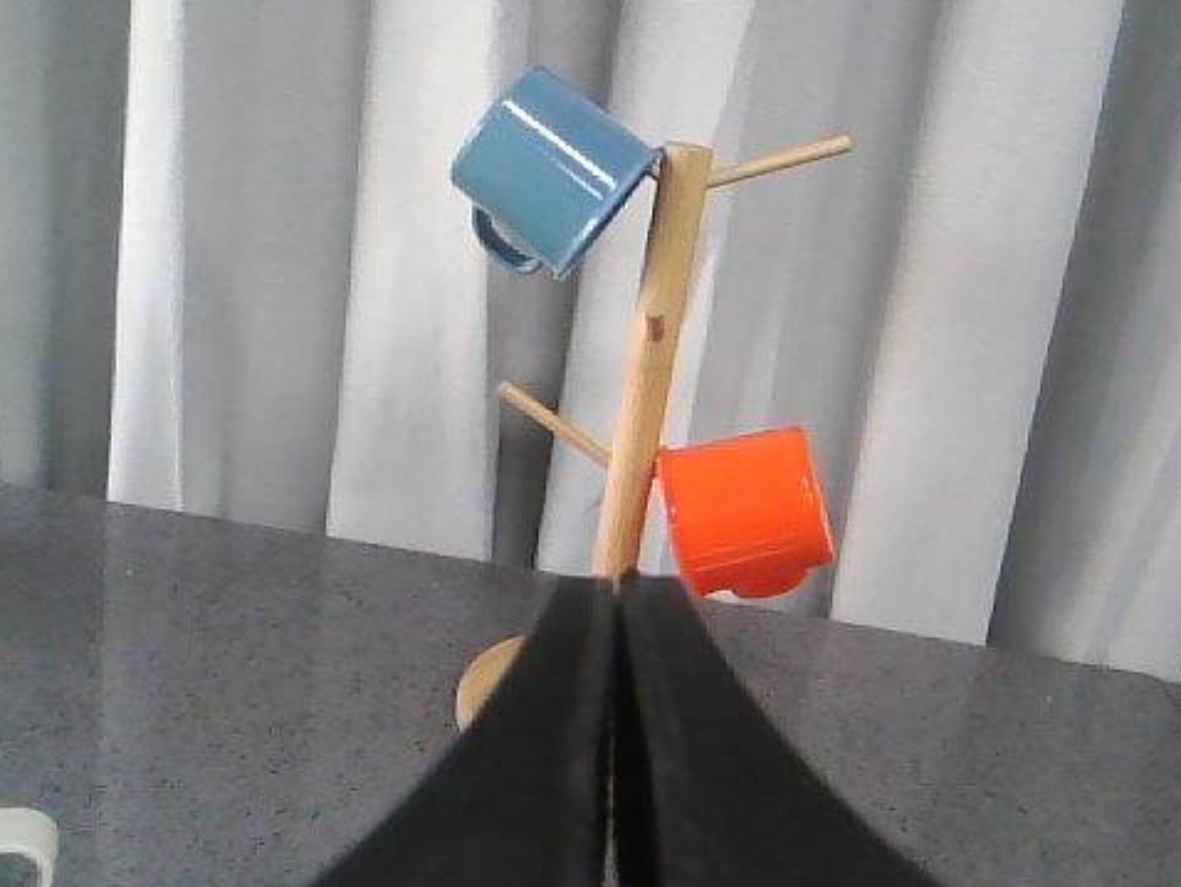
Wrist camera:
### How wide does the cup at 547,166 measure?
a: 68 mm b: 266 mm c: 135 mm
a

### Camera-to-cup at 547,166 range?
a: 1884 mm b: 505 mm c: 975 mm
b

